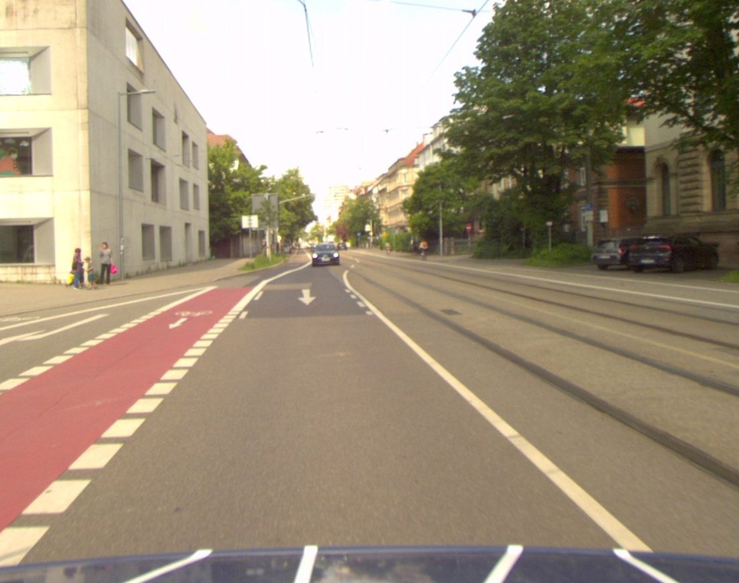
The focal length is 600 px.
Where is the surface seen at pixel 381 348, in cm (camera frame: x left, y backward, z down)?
(-13, -928, 85)

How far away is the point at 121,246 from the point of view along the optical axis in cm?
2680

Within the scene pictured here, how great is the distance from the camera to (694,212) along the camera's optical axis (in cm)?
3136

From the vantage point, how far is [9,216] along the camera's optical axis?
22683 mm

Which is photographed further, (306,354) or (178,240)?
(178,240)

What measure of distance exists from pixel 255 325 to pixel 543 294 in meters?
8.83

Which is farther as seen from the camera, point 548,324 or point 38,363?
point 548,324

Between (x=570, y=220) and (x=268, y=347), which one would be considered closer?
(x=268, y=347)

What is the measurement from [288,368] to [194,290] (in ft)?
52.0

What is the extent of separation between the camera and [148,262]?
103 feet

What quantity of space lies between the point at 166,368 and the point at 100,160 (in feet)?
63.3

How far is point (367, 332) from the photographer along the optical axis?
36.0ft

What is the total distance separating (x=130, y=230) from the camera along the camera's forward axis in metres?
28.1

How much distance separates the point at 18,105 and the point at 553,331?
72.8 ft

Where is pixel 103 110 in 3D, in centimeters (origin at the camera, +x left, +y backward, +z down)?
(1147, -2432, -775)

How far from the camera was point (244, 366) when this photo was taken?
8170 millimetres

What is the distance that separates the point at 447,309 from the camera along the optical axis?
46.7ft

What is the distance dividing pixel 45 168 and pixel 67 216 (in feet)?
7.40

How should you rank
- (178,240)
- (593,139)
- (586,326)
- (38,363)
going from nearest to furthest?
(38,363) → (586,326) → (593,139) → (178,240)

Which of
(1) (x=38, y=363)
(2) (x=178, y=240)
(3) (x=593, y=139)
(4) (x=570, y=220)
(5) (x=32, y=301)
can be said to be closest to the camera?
(1) (x=38, y=363)

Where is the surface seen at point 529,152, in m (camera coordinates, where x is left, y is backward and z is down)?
(-8.91, -35.05, -8.02)

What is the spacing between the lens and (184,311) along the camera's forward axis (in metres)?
14.7

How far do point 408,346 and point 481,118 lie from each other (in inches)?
1011
